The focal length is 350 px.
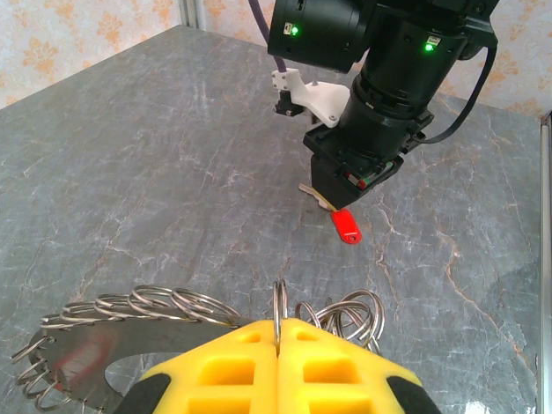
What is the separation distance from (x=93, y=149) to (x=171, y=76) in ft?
0.694

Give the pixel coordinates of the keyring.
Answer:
(346, 226)

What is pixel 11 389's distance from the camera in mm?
248

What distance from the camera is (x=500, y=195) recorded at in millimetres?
410

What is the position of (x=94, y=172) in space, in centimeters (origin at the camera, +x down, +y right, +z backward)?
(-4.2, -21.7, -41.0)

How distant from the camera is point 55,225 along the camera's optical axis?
35.3 cm

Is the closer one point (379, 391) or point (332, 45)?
point (379, 391)

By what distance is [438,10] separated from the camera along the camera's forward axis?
0.204m

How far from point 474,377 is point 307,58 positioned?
27.0 centimetres

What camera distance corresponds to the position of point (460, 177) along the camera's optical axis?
43.0cm

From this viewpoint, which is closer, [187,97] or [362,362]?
[362,362]

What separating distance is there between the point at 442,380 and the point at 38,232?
0.393 meters

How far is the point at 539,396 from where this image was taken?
0.854 ft

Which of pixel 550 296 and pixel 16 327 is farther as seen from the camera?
pixel 550 296

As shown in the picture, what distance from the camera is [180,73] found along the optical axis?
1.925 feet

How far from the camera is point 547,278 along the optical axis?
332mm

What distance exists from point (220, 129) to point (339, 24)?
290 millimetres

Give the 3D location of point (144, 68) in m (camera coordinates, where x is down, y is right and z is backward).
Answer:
(-0.241, -0.228, -0.597)
